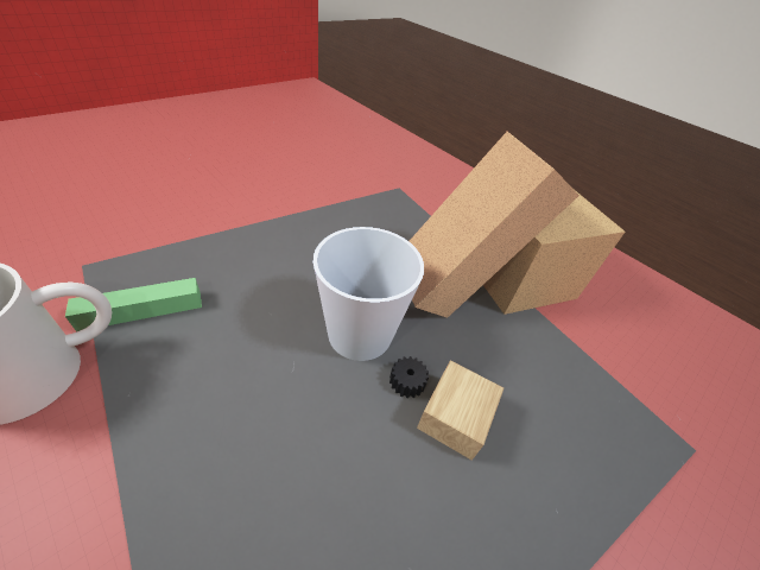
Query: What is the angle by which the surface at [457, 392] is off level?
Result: 0°.
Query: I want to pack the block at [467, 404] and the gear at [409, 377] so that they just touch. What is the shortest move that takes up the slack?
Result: 0.01 m.
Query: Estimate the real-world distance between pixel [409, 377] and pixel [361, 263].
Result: 0.11 m.
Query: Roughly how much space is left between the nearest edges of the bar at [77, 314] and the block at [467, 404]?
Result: 0.23 m.
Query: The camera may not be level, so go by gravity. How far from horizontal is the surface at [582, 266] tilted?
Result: 90°.
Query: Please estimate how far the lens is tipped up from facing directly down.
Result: 45°.
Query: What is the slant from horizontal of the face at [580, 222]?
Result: 0°.
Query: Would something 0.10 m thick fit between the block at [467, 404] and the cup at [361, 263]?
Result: No.
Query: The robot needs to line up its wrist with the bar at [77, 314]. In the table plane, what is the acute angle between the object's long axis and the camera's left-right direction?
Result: 22°.
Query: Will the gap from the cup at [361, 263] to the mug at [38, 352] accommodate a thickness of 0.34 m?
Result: No.
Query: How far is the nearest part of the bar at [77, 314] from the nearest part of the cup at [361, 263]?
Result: 0.12 m.
